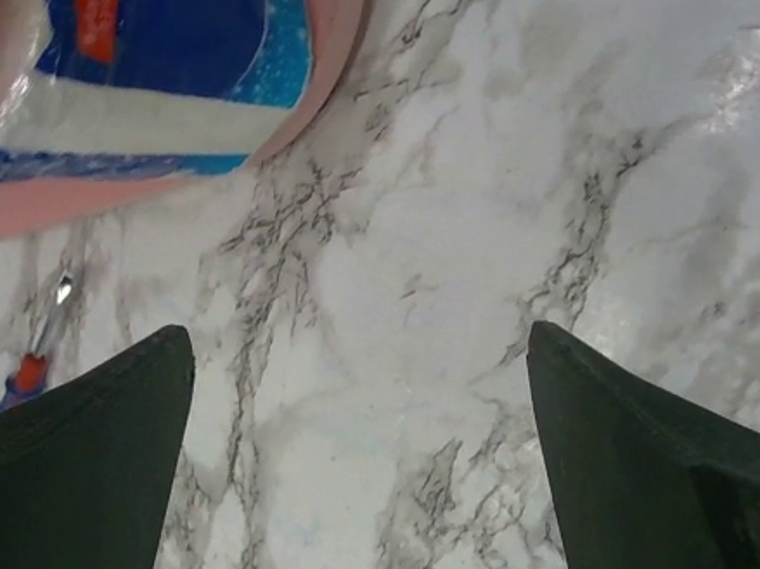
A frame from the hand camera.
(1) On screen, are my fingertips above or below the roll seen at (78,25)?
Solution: Below
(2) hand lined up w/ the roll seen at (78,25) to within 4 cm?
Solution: No
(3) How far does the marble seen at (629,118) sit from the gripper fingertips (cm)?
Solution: Around 14.0 cm
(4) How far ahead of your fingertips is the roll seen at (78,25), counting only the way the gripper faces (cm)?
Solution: Around 8.5 cm
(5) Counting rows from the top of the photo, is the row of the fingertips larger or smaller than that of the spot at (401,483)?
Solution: Smaller
